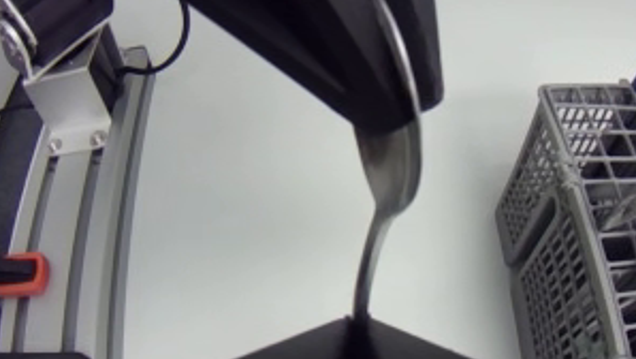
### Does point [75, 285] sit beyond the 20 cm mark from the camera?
yes

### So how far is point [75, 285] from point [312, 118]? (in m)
0.222 m

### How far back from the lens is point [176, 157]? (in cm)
37.6 cm

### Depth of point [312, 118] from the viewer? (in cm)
39.2 cm

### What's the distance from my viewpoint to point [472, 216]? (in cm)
33.0 cm

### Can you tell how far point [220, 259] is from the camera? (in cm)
32.1 cm

